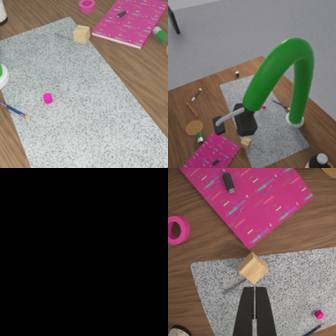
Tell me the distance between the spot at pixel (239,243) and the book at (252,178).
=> ~115 millimeters
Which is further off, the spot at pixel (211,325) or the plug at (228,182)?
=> I'd go with the spot at pixel (211,325).
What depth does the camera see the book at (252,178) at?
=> Roughly 190 millimeters from the viewpoint.
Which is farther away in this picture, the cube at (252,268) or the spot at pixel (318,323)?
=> The spot at pixel (318,323) is more distant.
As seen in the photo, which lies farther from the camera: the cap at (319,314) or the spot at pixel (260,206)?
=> My answer is the cap at (319,314).
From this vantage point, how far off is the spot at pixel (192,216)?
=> I'd estimate 210 millimeters.
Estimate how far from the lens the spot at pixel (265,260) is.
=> 242 millimeters.
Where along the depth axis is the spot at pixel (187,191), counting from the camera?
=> That's 197 millimeters.
